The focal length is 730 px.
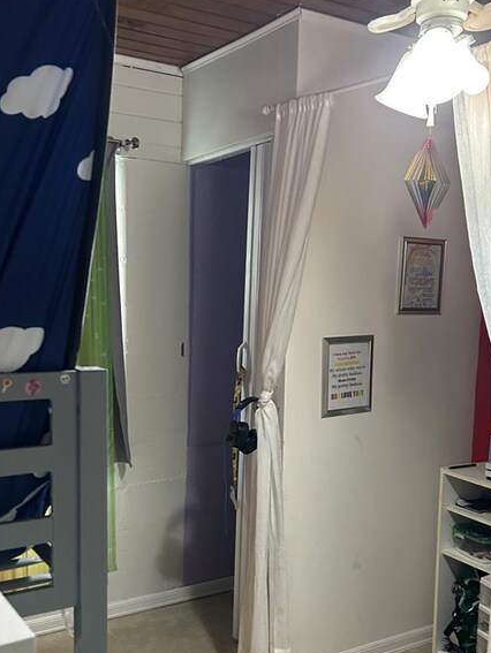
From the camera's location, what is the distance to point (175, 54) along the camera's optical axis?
3.35m

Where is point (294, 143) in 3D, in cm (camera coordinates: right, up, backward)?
(18, 65, -269)

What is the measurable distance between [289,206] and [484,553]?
5.28ft

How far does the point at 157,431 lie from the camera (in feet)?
11.6

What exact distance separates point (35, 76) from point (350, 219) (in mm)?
2011

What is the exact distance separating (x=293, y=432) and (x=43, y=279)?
1.85 metres

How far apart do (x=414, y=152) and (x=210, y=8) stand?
0.99 meters

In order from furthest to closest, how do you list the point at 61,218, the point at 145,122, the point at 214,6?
the point at 145,122 → the point at 214,6 → the point at 61,218

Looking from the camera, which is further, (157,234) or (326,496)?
(157,234)

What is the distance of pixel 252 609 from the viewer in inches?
105

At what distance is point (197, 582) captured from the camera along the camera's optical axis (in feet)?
12.1

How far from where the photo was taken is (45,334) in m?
1.15

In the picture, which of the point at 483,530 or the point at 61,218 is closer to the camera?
the point at 61,218

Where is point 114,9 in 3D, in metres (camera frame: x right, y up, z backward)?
(-0.19, 0.45, -1.08)

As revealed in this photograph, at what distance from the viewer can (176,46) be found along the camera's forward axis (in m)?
3.23

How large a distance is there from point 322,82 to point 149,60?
3.19 feet

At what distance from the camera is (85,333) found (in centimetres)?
317

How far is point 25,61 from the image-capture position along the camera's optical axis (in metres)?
1.04

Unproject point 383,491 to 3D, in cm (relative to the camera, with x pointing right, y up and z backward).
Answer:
(59, -71, -310)

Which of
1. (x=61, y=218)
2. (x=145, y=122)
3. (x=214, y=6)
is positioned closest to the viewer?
(x=61, y=218)

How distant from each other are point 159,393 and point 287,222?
1.24m

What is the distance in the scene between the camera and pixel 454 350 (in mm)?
3278
